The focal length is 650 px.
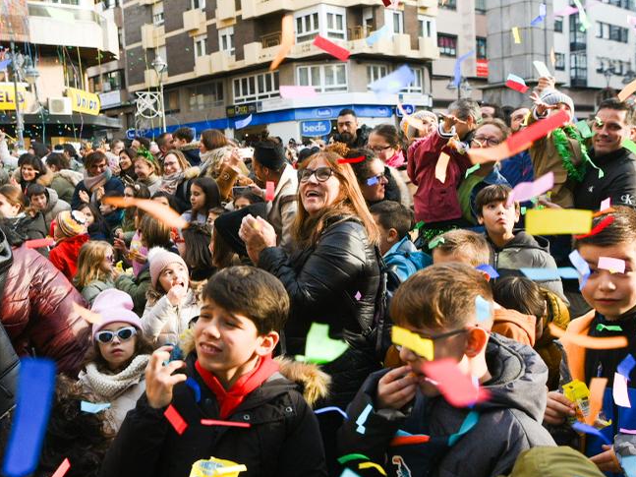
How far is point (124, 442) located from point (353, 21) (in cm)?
3146

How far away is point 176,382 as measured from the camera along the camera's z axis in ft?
6.47

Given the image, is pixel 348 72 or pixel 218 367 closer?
pixel 218 367

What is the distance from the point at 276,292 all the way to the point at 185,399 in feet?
1.58

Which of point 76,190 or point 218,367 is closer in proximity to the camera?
point 218,367

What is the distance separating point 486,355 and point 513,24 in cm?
3866

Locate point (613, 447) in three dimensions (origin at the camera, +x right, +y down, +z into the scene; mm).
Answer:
(907, 640, 2081)

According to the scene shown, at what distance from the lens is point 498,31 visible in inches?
1506

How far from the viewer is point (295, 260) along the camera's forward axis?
3.06 meters

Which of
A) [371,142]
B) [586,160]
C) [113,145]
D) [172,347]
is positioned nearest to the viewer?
[172,347]

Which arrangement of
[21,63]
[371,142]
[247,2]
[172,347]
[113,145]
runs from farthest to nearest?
[247,2] → [21,63] → [113,145] → [371,142] → [172,347]

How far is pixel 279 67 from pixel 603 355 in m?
30.5

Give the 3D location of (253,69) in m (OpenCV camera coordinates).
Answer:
(-3.38, -8.78, 33.52)

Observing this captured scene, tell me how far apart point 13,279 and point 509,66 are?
3919 centimetres

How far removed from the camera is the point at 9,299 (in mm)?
3117

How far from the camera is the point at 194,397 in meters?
2.14

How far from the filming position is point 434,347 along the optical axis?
2051 millimetres

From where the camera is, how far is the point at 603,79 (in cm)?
4408

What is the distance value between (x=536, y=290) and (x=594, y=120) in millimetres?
2664

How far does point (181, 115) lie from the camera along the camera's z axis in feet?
126

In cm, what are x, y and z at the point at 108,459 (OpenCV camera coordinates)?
(-67, 71, 207)

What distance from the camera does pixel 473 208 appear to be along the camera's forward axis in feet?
16.0

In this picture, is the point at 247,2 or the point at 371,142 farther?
the point at 247,2
